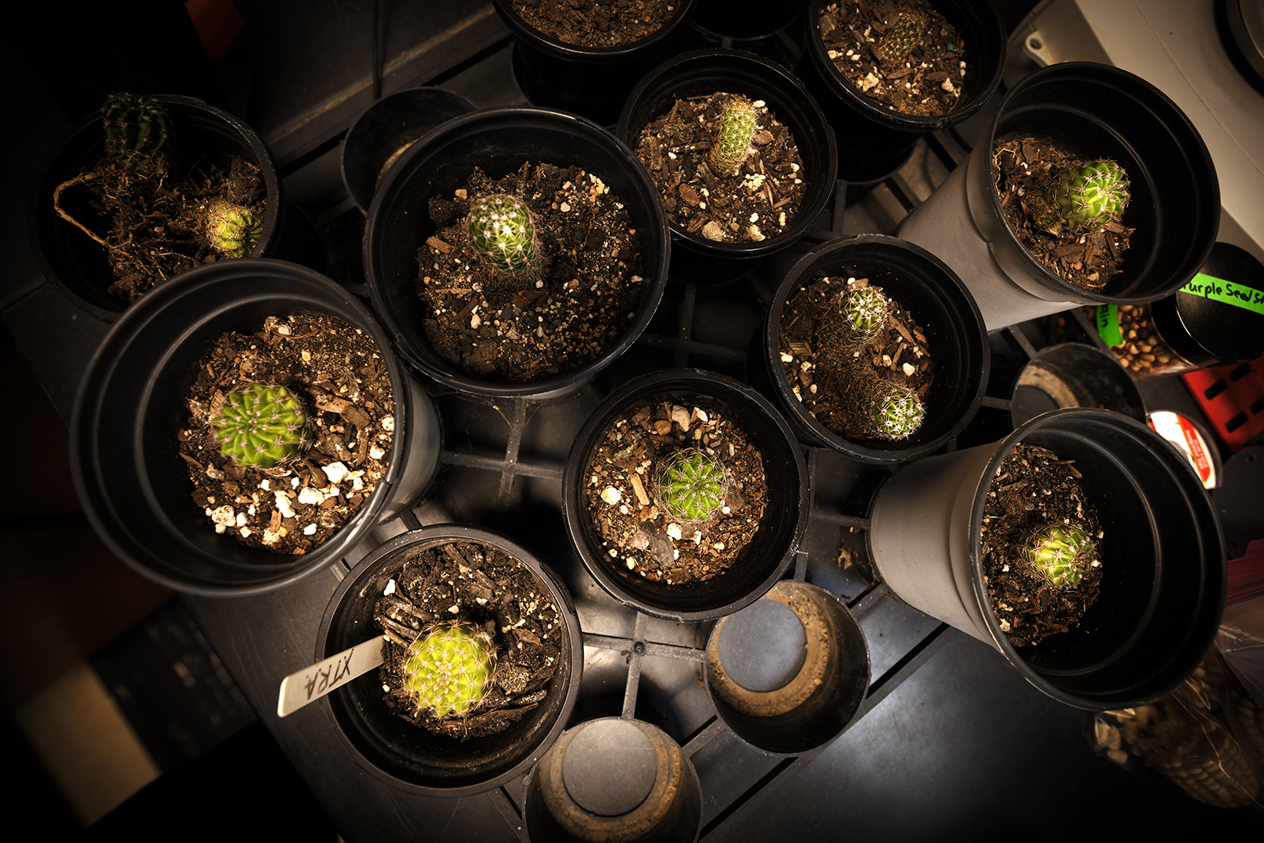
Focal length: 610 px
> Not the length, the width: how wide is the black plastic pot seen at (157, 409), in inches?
Roughly 4.3 in.
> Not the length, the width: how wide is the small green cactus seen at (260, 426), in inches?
Roughly 1.2 in.
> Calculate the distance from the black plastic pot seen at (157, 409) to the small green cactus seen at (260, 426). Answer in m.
The distance is about 0.049 m.
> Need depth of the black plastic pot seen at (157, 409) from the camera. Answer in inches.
About 8.5 in.
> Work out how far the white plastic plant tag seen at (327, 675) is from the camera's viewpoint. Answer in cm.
It's about 19.0 cm away.
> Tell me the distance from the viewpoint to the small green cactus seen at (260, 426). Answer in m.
Its depth is about 0.201 m.
